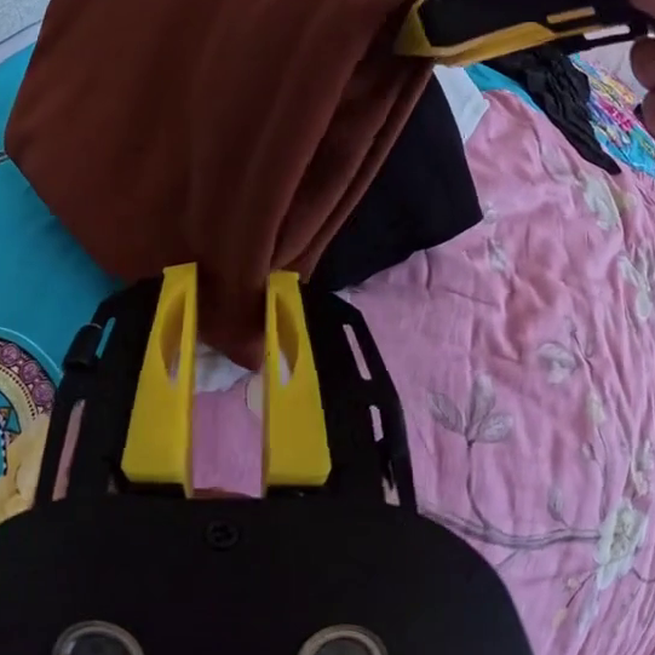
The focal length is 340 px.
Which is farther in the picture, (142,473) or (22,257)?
(22,257)

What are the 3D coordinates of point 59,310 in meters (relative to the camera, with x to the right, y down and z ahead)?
(-0.180, -0.005, 0.184)

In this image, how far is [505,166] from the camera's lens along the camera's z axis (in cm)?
41.0

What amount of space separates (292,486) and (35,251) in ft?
0.883

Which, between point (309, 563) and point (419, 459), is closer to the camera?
point (309, 563)

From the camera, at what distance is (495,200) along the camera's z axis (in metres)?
0.370

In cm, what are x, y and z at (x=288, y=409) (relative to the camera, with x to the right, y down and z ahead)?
(-0.8, 1.9, 7.8)

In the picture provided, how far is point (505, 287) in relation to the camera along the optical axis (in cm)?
31.6

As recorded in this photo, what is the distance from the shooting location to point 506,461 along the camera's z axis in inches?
9.60

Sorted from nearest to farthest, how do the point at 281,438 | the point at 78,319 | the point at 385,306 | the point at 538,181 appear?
the point at 281,438 < the point at 78,319 < the point at 385,306 < the point at 538,181

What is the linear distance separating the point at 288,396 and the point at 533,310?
0.317m

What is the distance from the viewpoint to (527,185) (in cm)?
40.4

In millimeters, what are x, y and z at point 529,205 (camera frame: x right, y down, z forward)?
(266, -139, 385)

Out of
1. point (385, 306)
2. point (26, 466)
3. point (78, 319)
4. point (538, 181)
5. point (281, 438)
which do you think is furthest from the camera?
point (538, 181)

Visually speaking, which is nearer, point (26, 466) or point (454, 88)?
point (26, 466)

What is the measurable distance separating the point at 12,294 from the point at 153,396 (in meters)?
0.216

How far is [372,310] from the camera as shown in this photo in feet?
0.882

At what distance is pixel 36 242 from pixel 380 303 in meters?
0.286

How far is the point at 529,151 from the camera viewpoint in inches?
17.65

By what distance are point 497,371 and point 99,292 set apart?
31.3cm

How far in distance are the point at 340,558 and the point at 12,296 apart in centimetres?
26.5

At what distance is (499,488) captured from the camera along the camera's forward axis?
0.234 m

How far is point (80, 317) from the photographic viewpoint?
0.612ft
